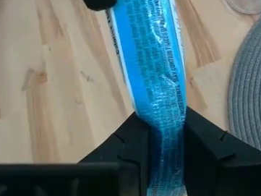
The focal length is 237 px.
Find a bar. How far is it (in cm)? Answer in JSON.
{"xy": [149, 49], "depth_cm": 8.2}
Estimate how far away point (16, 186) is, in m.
0.035
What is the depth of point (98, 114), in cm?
28.3
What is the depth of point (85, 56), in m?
0.322
